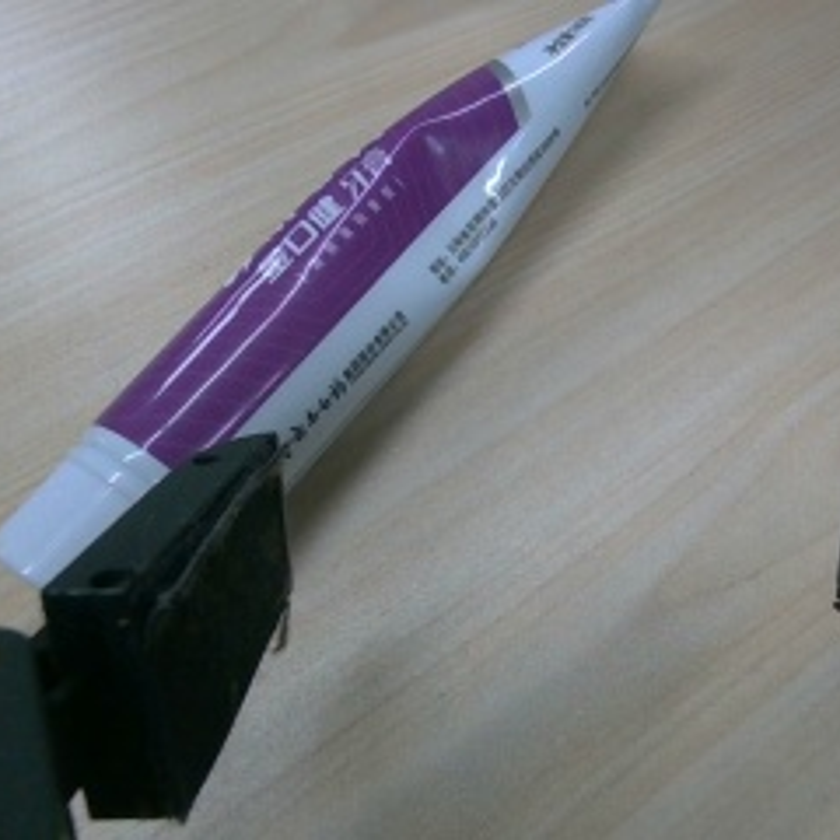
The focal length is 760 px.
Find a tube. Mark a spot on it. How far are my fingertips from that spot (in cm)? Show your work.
Where the fingertips would meet: pixel (572, 470), depth: about 11.4 cm
Tube: pixel (309, 327), depth: about 12.8 cm
Ahead = object depth - fingertip depth = 12.8 - 11.4 = 1.4 cm
Right of the fingertips: about -4.3 cm
Down from the fingertips: about -2.3 cm
Distance = sqrt(ahead^2 + right^2 + down^2) = sqrt(1.4^2 + (-4.3)^2 + (-2.3)^2) = 5.1 cm
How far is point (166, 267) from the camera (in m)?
0.169
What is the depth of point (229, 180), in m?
0.185
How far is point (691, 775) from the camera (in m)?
0.114
